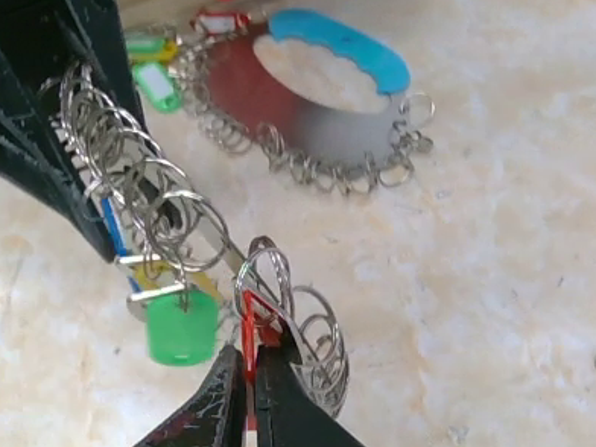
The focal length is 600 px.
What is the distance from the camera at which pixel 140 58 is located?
445mm

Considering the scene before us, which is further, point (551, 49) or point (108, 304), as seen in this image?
point (551, 49)

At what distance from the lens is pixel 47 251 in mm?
380

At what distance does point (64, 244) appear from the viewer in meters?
0.38

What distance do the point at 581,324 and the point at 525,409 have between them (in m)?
0.07

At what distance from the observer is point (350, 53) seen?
45.2 cm

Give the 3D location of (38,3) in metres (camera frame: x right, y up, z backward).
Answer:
(-0.091, 0.077, -0.212)

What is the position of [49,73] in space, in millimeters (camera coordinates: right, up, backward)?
(-96, 57, -230)

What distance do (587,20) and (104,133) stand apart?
0.41 metres

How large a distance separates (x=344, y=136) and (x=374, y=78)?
0.06 meters

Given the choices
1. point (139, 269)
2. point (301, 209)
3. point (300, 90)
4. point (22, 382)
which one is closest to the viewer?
point (139, 269)

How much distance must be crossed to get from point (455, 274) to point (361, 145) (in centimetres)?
10.9

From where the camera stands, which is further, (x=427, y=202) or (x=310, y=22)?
(x=310, y=22)

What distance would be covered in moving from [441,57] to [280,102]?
125mm

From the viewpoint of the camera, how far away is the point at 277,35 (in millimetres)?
460

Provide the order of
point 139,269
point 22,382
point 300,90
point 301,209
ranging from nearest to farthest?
point 139,269, point 22,382, point 301,209, point 300,90

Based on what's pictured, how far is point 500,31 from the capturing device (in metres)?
0.47

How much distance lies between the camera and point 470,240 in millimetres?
385

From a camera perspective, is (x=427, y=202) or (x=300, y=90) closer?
(x=427, y=202)

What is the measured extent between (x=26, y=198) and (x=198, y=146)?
0.398 feet

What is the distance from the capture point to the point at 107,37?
0.20 m

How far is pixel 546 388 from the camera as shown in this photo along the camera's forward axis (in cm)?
34.2

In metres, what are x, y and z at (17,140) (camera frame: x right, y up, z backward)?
(-0.100, 0.029, -0.210)
